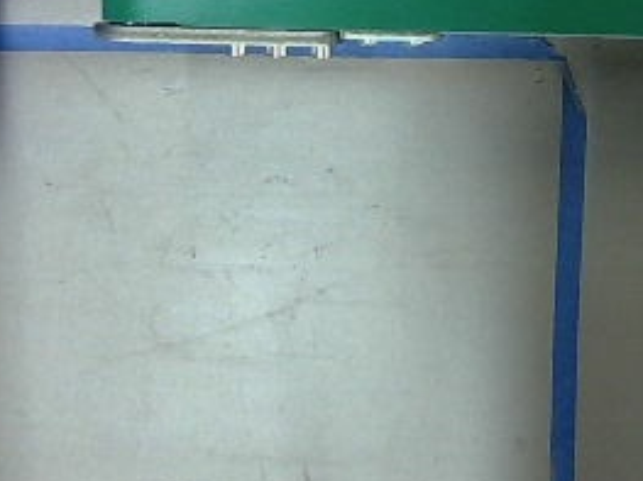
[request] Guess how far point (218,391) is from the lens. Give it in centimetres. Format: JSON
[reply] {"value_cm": 48.4}
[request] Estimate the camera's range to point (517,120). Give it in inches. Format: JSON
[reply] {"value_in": 17.3}
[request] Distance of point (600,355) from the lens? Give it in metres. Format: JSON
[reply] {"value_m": 0.460}
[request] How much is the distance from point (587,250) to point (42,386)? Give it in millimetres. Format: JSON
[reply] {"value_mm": 229}
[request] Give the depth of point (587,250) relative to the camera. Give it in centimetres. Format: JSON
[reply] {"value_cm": 45.0}
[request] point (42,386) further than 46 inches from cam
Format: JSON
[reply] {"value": false}
